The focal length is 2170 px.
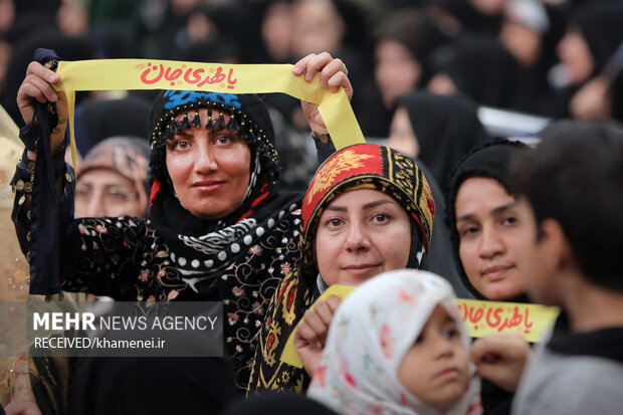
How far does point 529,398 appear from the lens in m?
5.03

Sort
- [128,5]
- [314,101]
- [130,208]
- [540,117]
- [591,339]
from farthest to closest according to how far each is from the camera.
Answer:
[128,5] → [540,117] → [130,208] → [314,101] → [591,339]

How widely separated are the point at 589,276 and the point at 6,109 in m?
7.15

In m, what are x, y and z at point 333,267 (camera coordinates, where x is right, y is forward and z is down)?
(0.07, 7.25, 0.20)

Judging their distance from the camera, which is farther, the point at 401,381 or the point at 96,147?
the point at 96,147

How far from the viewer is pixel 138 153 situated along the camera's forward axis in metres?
11.0

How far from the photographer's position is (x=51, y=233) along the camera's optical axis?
7.70 meters

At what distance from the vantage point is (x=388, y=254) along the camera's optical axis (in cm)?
727

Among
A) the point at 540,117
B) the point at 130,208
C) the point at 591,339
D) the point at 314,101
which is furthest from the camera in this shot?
the point at 540,117

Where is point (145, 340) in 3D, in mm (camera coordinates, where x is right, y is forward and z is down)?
(-517, 6766, 413)

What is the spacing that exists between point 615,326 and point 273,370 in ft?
8.50

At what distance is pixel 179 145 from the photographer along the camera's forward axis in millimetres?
8469

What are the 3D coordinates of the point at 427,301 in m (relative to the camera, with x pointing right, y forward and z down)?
(0.29, 5.45, 0.24)

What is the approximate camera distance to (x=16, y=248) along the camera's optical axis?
8.55 meters

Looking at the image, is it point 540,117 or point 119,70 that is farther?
point 540,117

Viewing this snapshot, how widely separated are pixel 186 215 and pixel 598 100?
893cm

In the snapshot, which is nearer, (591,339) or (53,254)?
(591,339)

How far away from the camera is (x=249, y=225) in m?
8.42

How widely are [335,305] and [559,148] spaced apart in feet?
5.17

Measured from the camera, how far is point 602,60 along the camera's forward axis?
58.1 feet

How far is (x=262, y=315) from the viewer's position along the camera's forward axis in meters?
8.20

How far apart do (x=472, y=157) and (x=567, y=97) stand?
9.97 m

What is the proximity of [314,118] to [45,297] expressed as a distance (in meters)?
1.22
